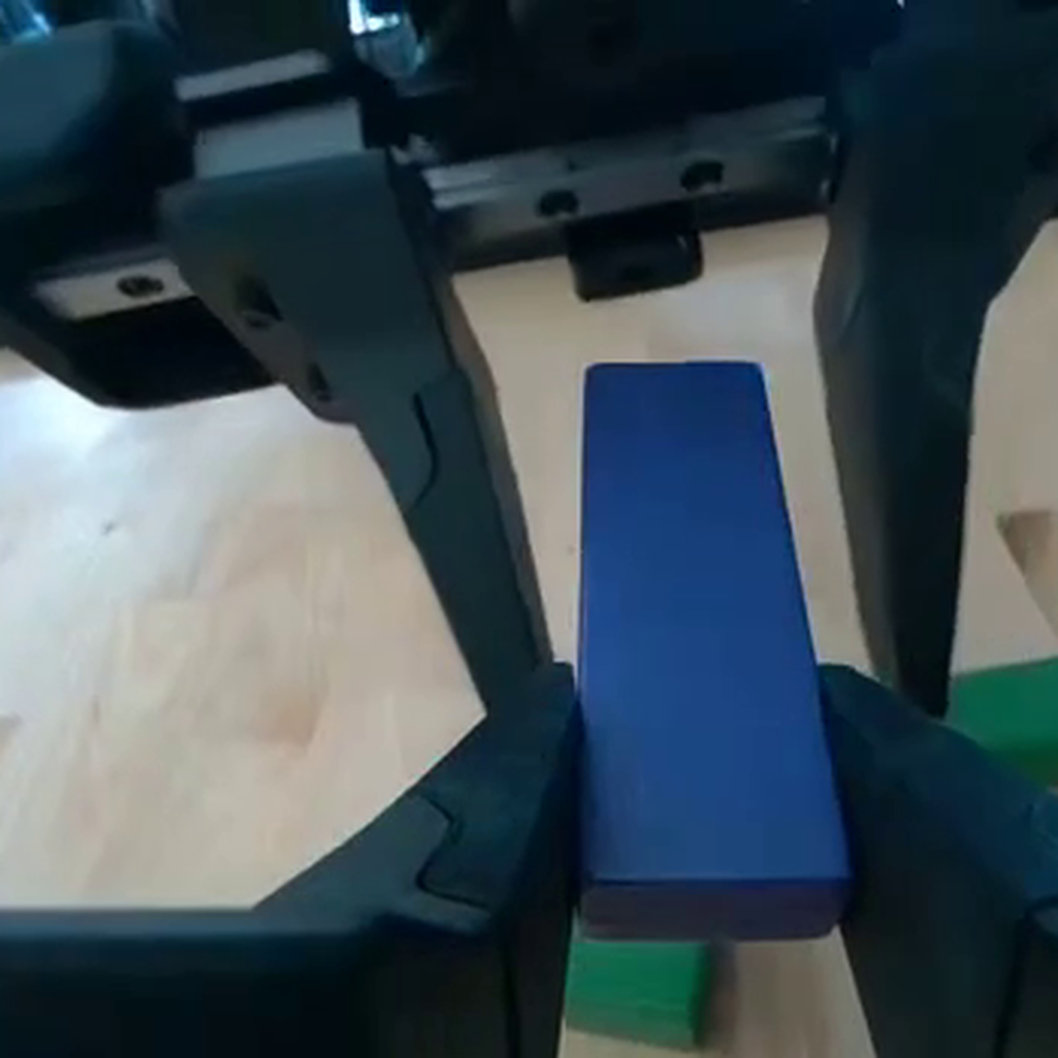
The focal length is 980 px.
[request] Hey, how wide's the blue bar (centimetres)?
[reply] 2.4
